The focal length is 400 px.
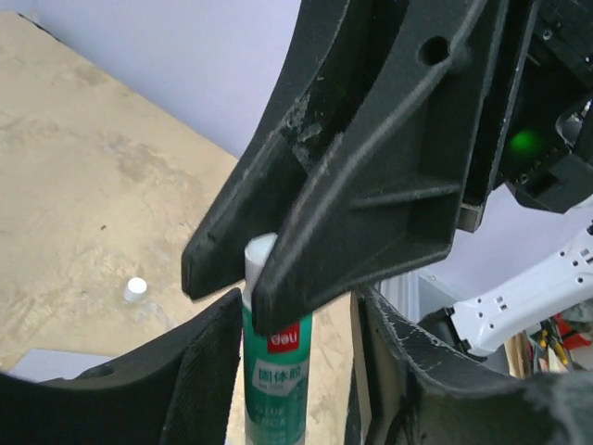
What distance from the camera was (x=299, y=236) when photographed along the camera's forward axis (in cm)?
8.6

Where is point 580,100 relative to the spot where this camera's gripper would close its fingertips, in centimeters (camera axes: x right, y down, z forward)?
(14.3, -8.8, 4.5)

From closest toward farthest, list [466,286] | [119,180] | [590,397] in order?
[590,397]
[119,180]
[466,286]

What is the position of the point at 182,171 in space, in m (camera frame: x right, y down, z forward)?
(-0.175, -0.080, 0.633)

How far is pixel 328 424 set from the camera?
1.601ft

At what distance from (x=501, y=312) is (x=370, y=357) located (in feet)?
1.387

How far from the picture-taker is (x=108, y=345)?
413 mm

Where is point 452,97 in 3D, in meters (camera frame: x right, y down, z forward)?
(0.044, -0.035, 0.110)

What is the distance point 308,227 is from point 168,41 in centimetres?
68.8

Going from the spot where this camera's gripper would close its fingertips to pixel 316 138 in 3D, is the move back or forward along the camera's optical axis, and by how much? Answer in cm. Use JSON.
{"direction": "back", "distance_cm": 2.4}

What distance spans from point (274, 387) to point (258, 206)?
49mm

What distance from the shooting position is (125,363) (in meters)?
0.079

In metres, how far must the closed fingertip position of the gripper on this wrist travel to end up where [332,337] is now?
0.458

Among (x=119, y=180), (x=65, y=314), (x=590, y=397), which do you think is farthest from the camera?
(x=119, y=180)

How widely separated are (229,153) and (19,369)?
49.0 centimetres

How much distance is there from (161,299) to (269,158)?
410 mm

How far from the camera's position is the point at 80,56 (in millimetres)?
670

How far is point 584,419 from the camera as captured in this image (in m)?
0.030

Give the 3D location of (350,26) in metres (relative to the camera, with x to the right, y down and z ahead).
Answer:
(0.017, -0.061, 0.122)

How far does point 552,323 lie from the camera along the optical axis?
97.3cm

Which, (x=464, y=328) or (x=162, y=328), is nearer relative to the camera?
(x=162, y=328)

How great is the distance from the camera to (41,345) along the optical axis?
38.2 centimetres

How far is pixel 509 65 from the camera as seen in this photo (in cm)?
11.4

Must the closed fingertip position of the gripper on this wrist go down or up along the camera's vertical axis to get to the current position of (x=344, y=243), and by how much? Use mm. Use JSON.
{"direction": "up", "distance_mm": 20}

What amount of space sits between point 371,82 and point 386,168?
0.150 ft

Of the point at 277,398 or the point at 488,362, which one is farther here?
the point at 488,362

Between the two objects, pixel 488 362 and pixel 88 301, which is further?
pixel 488 362
